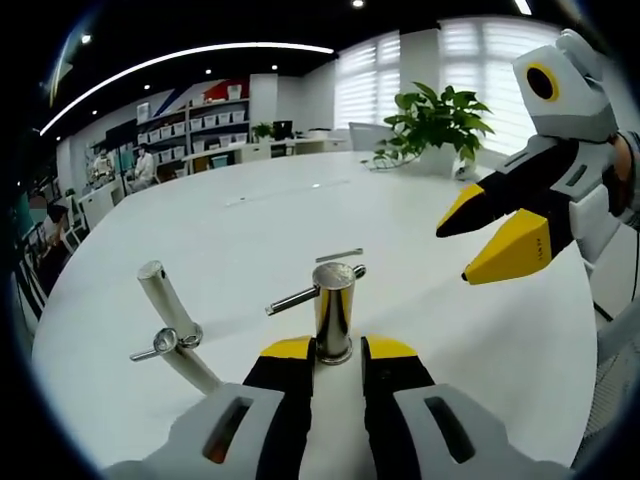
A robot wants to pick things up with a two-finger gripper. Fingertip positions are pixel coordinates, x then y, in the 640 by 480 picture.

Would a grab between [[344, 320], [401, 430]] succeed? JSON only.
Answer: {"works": false, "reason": "finger_hits_object"}

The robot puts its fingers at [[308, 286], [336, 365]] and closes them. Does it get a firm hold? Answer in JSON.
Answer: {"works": true}

